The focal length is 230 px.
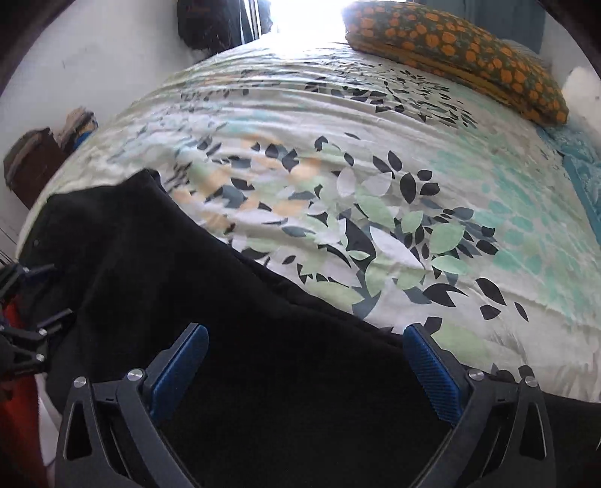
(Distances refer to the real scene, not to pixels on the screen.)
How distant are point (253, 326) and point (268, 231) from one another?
8.3cm

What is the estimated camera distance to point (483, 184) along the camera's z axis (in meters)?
0.235

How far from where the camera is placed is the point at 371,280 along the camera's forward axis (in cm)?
16.4

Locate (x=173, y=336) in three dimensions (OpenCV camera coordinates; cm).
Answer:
(-8.8, 5.3, 13.2)

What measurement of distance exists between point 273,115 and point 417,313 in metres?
0.322

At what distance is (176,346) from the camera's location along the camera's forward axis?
0.265 ft

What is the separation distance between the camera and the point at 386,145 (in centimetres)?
26.1

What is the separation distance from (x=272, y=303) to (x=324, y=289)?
3.8 cm

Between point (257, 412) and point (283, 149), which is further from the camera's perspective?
point (283, 149)

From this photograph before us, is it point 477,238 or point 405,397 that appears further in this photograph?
point 477,238

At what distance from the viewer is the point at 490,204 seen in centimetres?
21.6

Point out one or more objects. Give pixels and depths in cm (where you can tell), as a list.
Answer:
- pants (206, 300): 14.0 cm
- orange-flowered pillow (451, 49)

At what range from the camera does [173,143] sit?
0.898 feet

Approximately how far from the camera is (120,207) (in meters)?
0.174

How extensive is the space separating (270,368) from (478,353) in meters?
0.153

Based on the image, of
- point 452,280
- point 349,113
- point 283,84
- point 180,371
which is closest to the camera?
point 180,371

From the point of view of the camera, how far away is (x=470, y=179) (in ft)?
0.781

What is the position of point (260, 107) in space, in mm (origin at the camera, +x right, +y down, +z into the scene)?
(-70, -244, 313)
